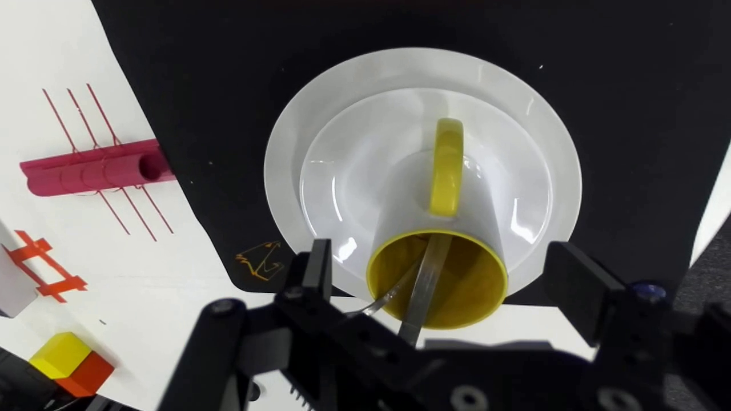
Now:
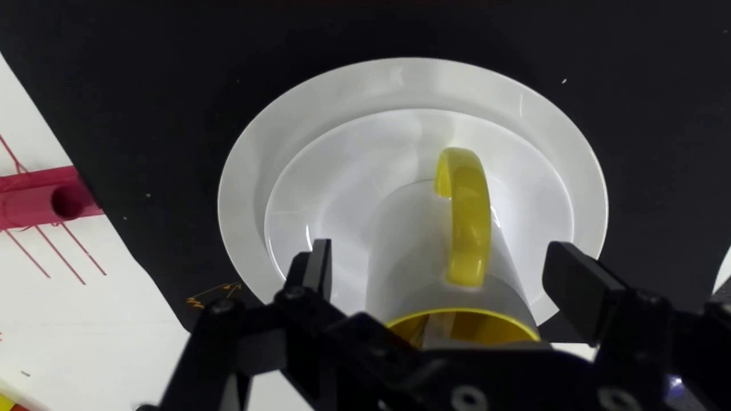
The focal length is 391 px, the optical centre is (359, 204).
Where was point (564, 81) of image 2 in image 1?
[541, 66]
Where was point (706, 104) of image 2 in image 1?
[664, 85]
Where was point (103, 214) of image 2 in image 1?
[174, 179]
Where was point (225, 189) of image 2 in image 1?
[270, 155]
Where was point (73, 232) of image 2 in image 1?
[150, 194]
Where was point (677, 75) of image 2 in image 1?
[636, 60]
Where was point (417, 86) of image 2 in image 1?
[418, 70]
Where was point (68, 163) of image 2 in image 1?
[152, 137]
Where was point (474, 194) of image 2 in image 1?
[452, 147]
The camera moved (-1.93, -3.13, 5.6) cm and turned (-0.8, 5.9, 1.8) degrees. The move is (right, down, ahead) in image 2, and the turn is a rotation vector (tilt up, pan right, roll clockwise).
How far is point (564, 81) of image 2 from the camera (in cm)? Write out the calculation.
Same point in image 1: (541, 66)
Lens distortion: small
Without the rotation = (541, 66) rotated by (0.8, -5.9, -1.8) degrees = (491, 61)
Disparity in x = 491 - 564 = -73 px
Pixels from centre = 491 - 359 = 132 px
Depth = (focal length * move right - pixels from centre * move ahead) / disparity = (391 * (-1.93) - 132 * 5.6) / (-73) = (-754.63 - 739.2) / (-73) = -1493.83 / (-73) = 20.5 cm
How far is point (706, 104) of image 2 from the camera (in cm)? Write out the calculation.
Same point in image 1: (664, 85)
Lens distortion: small
Without the rotation = (664, 85) rotated by (0.8, -5.9, -1.8) degrees = (601, 79)
Disparity in x = 601 - 706 = -105 px
Pixels from centre = 601 - 359 = 242 px
Depth = (focal length * move right - pixels from centre * move ahead) / disparity = (391 * (-1.93) - 242 * 5.6) / (-105) = (-754.63 - 1355.2) / (-105) = -2109.83 / (-105) = 20.1 cm
